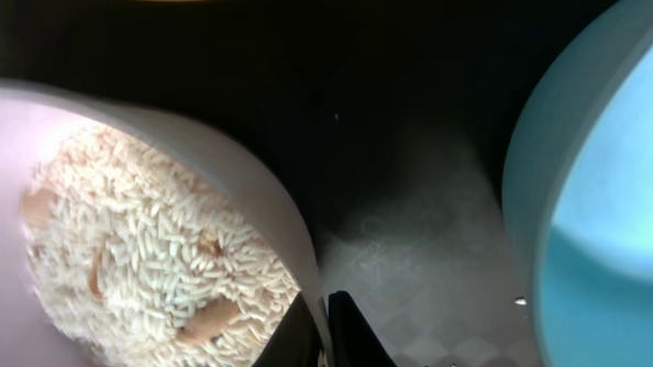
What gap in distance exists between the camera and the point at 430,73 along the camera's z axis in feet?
0.30

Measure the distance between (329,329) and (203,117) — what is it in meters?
0.07

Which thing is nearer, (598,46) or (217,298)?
(598,46)

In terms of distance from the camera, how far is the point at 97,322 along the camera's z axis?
0.11 metres

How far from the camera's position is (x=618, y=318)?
98 mm

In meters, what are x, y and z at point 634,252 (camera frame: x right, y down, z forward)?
(0.089, 0.020, 0.103)

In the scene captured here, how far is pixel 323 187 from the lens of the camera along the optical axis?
10.6 cm

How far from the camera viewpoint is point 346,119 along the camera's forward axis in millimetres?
99

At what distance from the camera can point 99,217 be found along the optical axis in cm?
10.5

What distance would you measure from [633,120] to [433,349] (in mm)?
90

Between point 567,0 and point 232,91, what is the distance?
3.39 inches

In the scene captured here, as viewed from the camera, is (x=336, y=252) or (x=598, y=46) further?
(x=336, y=252)

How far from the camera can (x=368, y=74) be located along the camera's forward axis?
9.4 cm

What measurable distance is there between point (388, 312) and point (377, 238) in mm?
28

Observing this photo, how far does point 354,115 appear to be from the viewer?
0.10 meters

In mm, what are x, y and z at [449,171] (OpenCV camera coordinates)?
(35, -3, 102)

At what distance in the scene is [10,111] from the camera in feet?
0.31

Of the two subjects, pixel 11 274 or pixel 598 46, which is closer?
pixel 598 46

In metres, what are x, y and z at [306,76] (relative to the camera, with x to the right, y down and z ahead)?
(-0.006, -0.029, 0.095)

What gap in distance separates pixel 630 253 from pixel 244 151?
11.5 centimetres

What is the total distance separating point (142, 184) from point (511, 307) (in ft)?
0.39
